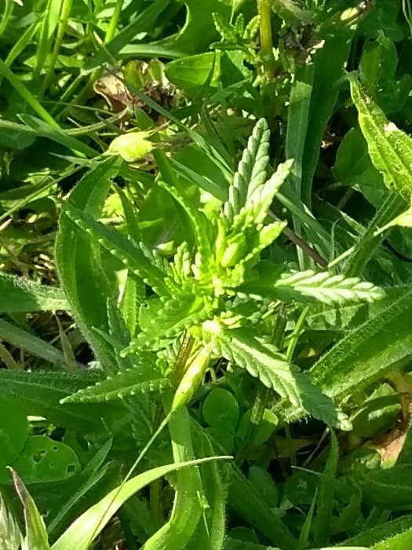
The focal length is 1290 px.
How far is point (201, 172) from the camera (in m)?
0.411
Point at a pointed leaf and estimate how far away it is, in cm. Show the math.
Location: (310, 287)
Edges: (241, 287), (384, 293)
Span in pixels = √((384 − 241)² + (293 − 287)²) = 143 px
Physical span ≈ 3.4 cm
Distance = focal length × physical span / span in pixels = 1290 × 3.4 / 143 = 30.7 cm
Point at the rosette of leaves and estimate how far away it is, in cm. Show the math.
Location: (218, 291)
Edges: (152, 390), (289, 162)
Span in pixels = √((289 − 152)² + (390 − 162)²) = 266 px
Physical span ≈ 6.4 cm
Distance = focal length × physical span / span in pixels = 1290 × 6.4 / 266 = 31.0 cm
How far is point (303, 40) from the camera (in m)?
0.393
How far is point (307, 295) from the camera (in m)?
0.303
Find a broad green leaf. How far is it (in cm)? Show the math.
Location: (87, 261)
Edges: (87, 173), (104, 368)
Span in pixels = √((104 − 87)² + (368 − 173)²) = 196 px
Physical span ≈ 5.7 cm
Distance = focal length × physical span / span in pixels = 1290 × 5.7 / 196 = 37.5 cm
